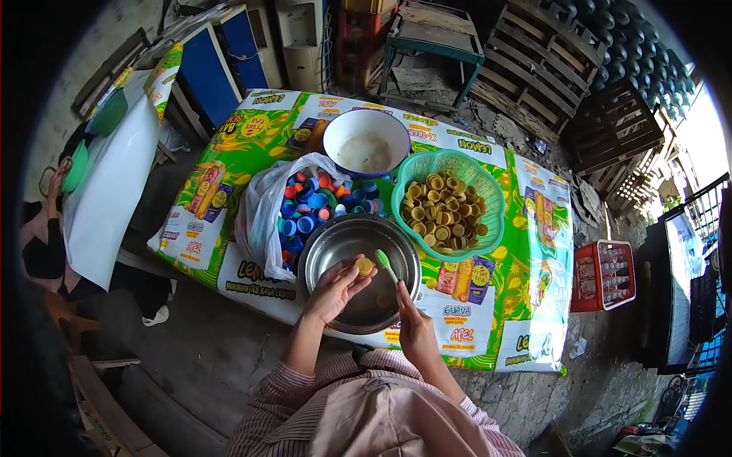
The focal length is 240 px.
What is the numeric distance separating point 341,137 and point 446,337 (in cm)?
55.3

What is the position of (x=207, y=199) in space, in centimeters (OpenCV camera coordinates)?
(-47.8, -11.3, 52.0)

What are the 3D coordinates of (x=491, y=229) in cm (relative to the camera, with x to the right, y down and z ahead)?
(25.9, -2.5, 49.6)

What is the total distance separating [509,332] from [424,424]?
40.5 centimetres

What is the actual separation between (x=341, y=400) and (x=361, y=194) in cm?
43.7

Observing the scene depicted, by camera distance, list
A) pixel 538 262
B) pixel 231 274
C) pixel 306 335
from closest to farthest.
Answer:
pixel 306 335, pixel 231 274, pixel 538 262

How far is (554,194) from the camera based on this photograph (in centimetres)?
62.4

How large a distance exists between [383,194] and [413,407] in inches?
17.96

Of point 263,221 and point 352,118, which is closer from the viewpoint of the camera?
point 263,221

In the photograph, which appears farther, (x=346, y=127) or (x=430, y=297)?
(x=346, y=127)

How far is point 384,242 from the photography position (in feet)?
1.624

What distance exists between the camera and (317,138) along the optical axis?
1.943ft

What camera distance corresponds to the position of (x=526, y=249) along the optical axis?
21.85 inches

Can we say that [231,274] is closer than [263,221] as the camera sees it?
No

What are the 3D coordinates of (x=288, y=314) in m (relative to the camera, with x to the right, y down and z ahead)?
(-0.195, 0.162, 0.466)

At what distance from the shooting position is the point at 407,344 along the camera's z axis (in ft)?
1.121

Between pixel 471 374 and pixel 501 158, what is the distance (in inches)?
46.94

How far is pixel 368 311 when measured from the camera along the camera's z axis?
45.6 centimetres

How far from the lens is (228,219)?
512 millimetres

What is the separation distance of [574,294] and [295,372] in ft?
3.304

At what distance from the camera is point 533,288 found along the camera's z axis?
1.697ft

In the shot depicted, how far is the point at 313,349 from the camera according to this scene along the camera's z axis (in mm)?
333

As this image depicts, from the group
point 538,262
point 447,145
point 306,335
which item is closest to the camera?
point 306,335
